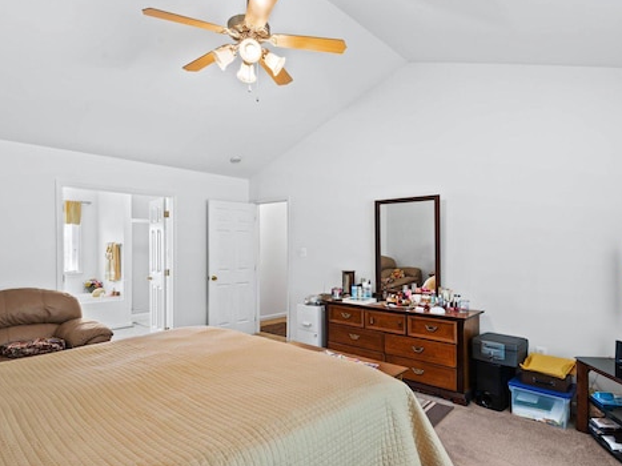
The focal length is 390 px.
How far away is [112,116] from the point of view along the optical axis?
391cm

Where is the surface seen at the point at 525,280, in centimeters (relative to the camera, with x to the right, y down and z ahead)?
(194, 43, 335)

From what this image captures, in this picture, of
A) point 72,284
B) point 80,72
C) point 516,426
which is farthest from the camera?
point 72,284

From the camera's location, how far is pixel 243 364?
1949 mm

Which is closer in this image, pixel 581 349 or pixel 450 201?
pixel 581 349

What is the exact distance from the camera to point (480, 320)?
141 inches

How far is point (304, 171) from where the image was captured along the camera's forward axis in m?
5.21

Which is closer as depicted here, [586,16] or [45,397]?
[45,397]

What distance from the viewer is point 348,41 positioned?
12.1 feet

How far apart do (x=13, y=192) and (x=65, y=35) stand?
1790 mm

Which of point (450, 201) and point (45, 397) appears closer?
point (45, 397)

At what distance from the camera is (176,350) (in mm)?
2204

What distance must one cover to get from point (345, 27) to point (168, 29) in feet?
4.87

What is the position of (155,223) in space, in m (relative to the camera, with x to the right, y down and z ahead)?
(-2.13, -0.13, 5.52)

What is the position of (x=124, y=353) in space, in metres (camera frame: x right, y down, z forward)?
(-1.02, 0.67, 2.20)

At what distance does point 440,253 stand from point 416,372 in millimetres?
1184

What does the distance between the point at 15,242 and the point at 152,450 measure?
371cm

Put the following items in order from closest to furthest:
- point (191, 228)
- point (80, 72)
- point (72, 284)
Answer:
point (80, 72), point (191, 228), point (72, 284)

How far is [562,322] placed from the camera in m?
3.13

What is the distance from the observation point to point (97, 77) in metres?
3.42

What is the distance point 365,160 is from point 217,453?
3.86m

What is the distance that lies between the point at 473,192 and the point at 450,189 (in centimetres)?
23

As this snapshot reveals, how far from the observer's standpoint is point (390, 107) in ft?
14.3
